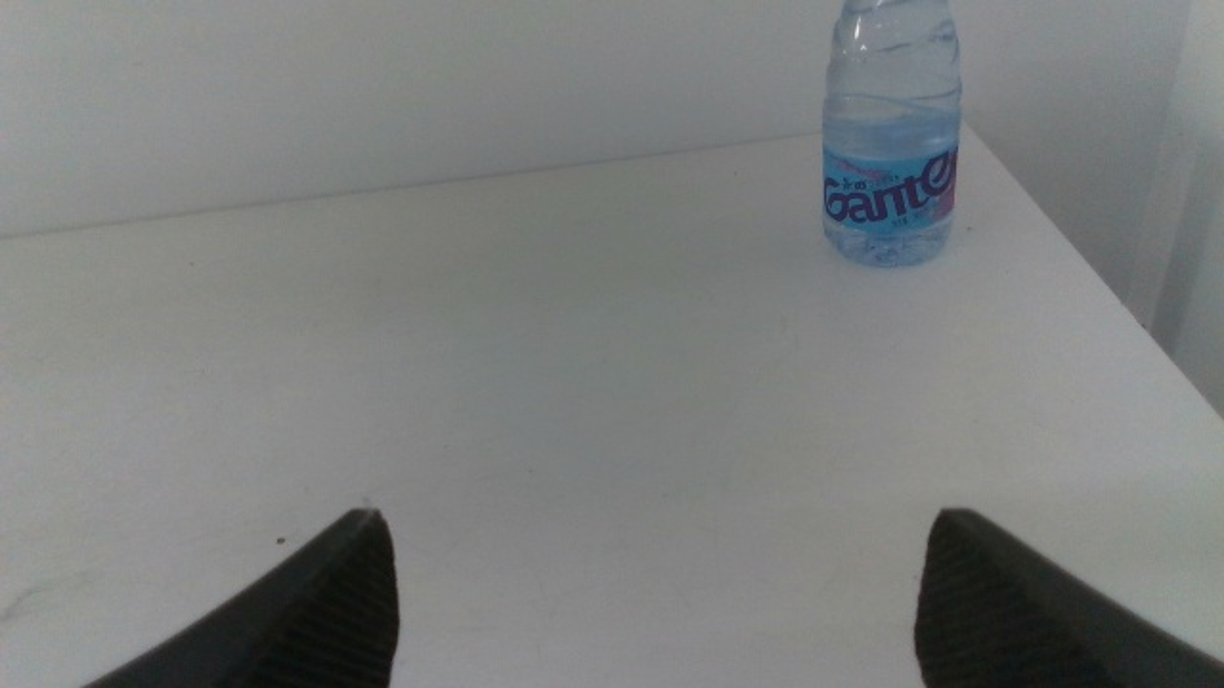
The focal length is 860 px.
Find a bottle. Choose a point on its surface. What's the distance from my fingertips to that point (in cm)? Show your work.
Where the fingertips would meet: pixel (652, 581), depth ≈ 11.9 cm
Bottle: pixel (894, 65), depth ≈ 40.2 cm
Ahead = object depth - fingertip depth = 40.2 - 11.9 = 28.3 cm
Right of the fingertips ≈ 12.9 cm
Down from the fingertips ≈ -16.3 cm
Distance = √(ahead² + right² + down²) = √(28.3² + 12.9² + (-16.3)²) = 35.1 cm
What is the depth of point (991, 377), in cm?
36.7
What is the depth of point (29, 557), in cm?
35.4
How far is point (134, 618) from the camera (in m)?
0.320
